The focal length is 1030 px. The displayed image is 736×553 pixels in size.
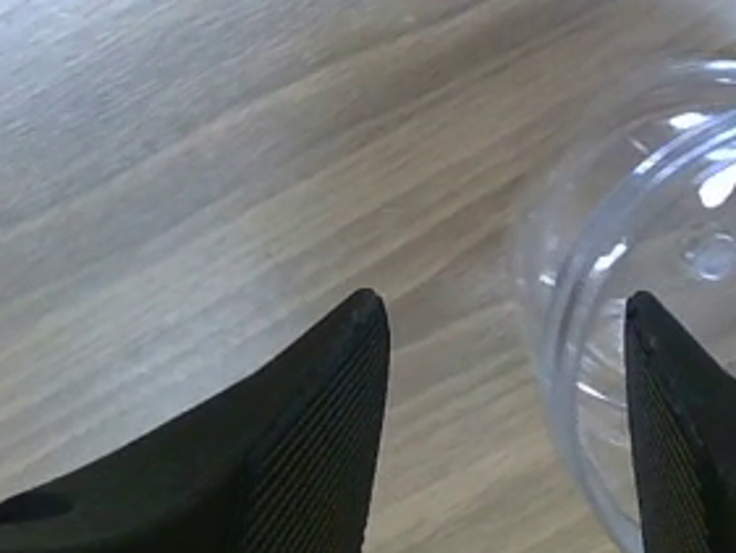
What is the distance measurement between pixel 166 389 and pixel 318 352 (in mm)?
102

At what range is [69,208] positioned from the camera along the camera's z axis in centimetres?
20.4

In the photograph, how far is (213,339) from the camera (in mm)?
214

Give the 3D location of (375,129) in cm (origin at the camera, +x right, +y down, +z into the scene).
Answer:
(0.2, -2.8, 19.7)

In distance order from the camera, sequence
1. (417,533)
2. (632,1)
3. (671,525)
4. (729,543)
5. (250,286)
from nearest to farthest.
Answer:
(729,543) < (671,525) < (632,1) < (250,286) < (417,533)

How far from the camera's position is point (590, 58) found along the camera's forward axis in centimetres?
19.1

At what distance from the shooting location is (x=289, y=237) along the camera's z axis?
0.205 meters

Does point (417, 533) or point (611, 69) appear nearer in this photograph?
point (611, 69)

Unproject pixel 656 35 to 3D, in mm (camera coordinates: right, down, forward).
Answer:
(55, -46, 189)

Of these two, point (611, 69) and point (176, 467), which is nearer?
point (176, 467)

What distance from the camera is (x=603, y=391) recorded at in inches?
8.50

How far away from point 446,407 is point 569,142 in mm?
62

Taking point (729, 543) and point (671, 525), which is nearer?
point (729, 543)

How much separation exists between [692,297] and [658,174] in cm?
2.8

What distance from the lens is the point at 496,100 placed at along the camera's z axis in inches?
7.66

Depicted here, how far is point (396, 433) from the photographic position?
22.1cm

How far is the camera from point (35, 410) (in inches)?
8.66

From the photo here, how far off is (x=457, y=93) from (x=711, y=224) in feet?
0.192

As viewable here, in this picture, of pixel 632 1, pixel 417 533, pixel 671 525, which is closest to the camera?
pixel 671 525

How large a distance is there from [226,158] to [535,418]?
0.274ft

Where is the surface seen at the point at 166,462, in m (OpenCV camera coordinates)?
(-0.017, 0.015, 0.092)

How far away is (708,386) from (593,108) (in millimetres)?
101

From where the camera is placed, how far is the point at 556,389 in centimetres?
21.3
